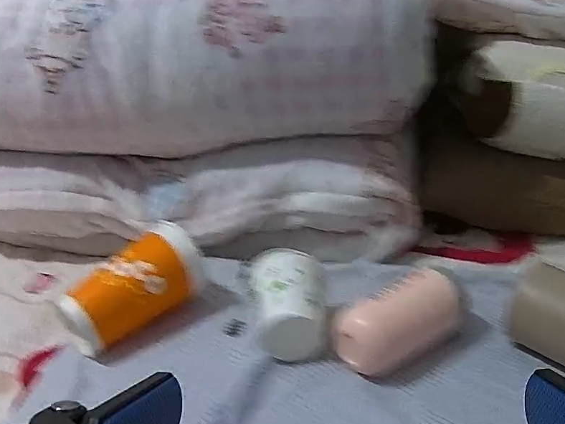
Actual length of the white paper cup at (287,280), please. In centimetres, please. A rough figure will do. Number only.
10
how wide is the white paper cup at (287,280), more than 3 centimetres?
yes
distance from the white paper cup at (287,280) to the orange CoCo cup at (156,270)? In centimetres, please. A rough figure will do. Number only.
12
